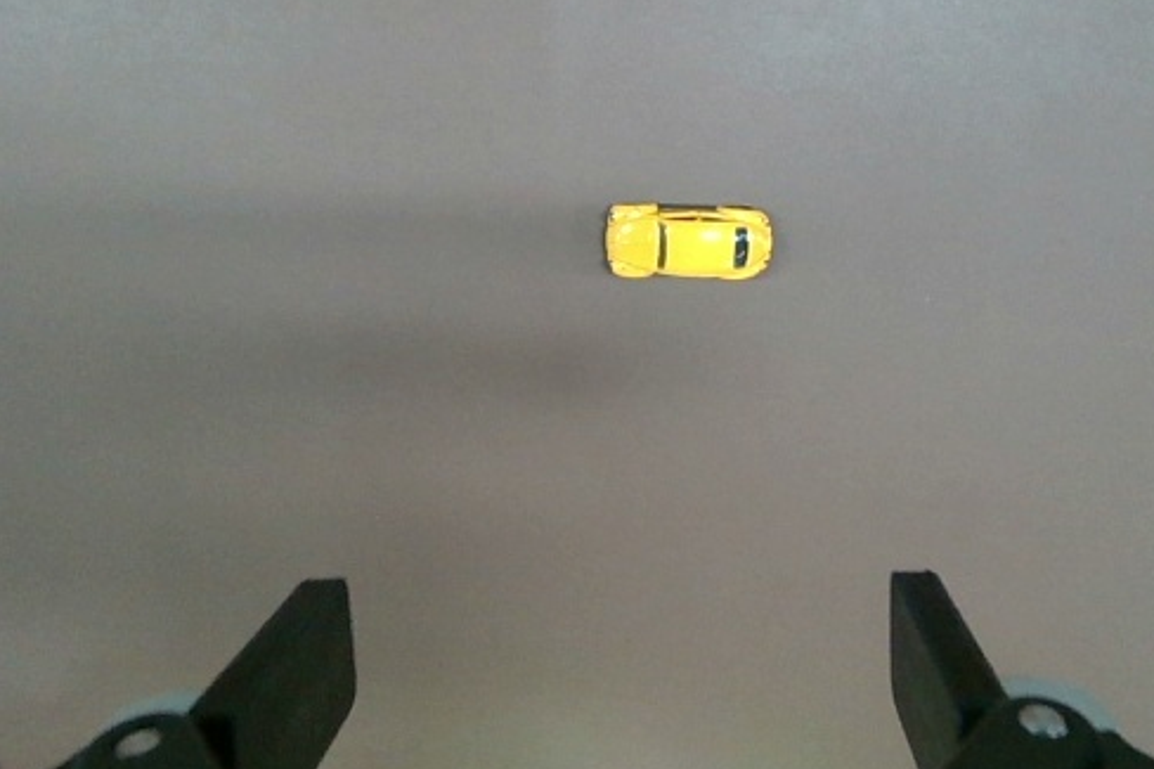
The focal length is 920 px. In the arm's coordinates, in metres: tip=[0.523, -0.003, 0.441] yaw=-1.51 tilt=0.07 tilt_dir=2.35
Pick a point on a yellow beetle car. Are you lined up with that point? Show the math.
Yellow beetle car: pixel (686, 240)
Going straight down, the gripper lands at: (695, 243)
Gap right in the picture ≈ -0.006 m
Gap up in the picture ≈ 0.002 m
Picture right, in the arm's axes = (cos(yaw), sin(yaw)) = (cos(-1.51), sin(-1.51)) = (0.061, -0.998)
Picture up, in the arm's axes = (-sin(yaw), cos(yaw)) = (0.998, 0.061)
Move = gap right * picture right + gap up * picture up = -0.006 * (0.061, -0.998) + 0.002 * (0.998, 0.061) = (0.002, 0.006) m
Goal = tip + move = (0.523, -0.003) + (0.002, 0.006) = (0.525, 0.003) m
Length of the move = sqrt(0.002^2 + 0.006^2) = 0.006 m
Lined up (within 0.02 m)? 0.006 < 0.02, so yes
